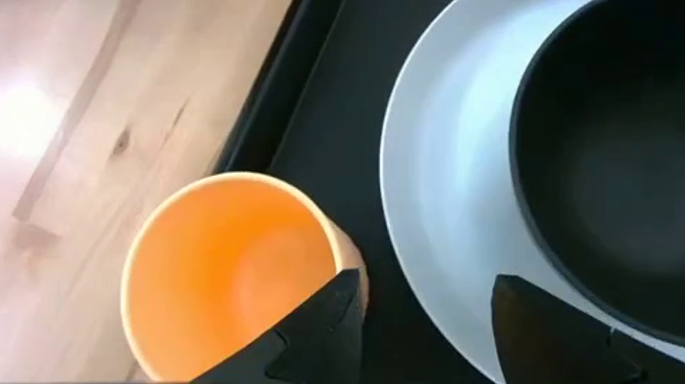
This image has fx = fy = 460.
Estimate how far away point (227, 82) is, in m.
0.317
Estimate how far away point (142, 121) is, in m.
0.311
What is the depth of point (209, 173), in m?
0.301
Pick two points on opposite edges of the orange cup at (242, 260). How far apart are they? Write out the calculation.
Real span ≈ 8.9 cm
Edges: (123, 309), (333, 224)
Span in the image = √((333 - 123)² + (309 - 224)²) = 227 px
